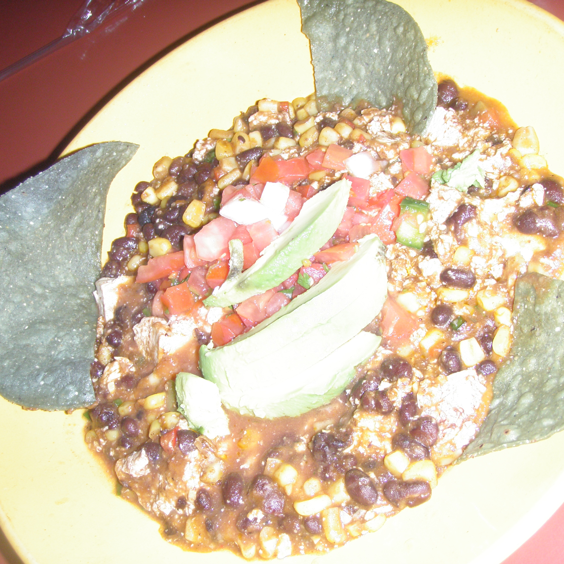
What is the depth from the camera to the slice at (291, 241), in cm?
32.0
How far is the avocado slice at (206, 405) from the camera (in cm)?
29.9
